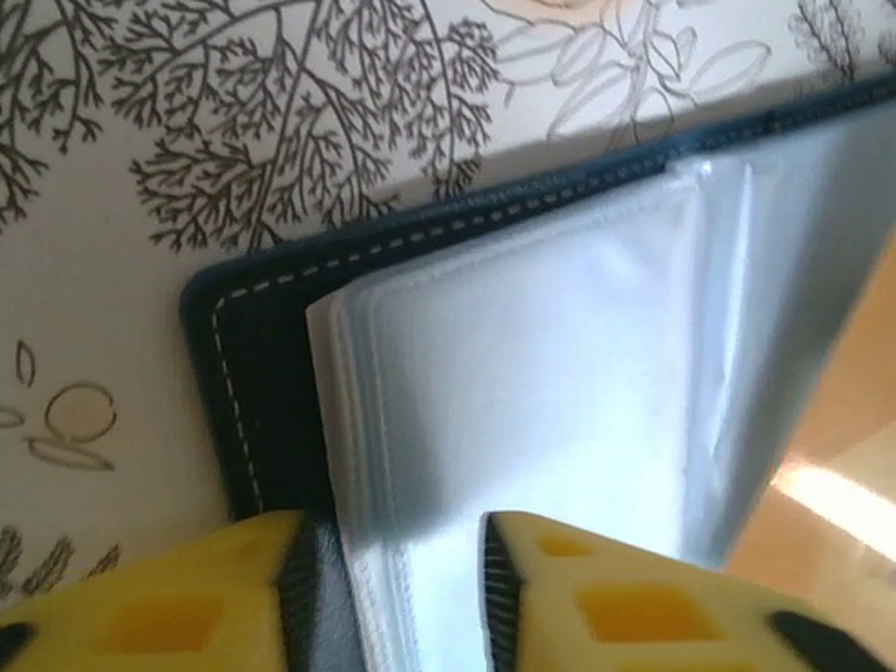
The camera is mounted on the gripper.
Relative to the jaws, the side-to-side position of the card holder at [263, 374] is 17 mm to the left.
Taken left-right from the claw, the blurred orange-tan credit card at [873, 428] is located 82 mm to the right.
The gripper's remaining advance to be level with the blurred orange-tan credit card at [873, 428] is 29 mm.
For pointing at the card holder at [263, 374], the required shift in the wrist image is up.
